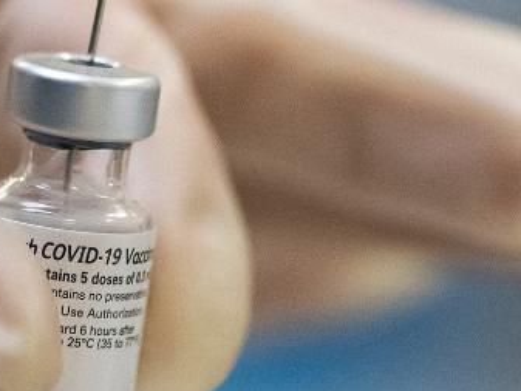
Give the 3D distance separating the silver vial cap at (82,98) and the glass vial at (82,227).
1.2 cm.
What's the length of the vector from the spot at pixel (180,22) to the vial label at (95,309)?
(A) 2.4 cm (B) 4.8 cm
B
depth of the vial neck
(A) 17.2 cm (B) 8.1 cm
A
